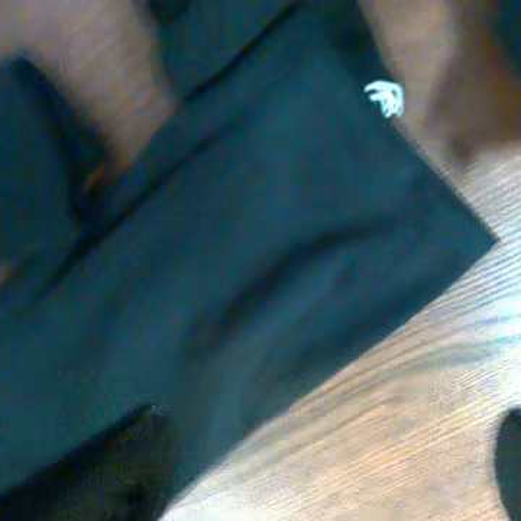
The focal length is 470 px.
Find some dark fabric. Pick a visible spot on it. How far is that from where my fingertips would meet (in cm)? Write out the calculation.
Where the fingertips would meet: pixel (330, 431), depth: about 9.5 cm
Dark fabric: pixel (285, 233), depth: about 20.2 cm
Forward = object depth - fingertip depth = 20.2 - 9.5 = 10.7 cm
Right of the fingertips: about -1.9 cm
Down from the fingertips: about -4.6 cm
Total distance = sqrt(forward^2 + right^2 + down^2) = sqrt(10.7^2 + (-1.9)^2 + (-4.6)^2) = 11.8 cm
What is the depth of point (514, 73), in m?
0.187
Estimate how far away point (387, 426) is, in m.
0.224
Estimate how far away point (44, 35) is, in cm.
19.6
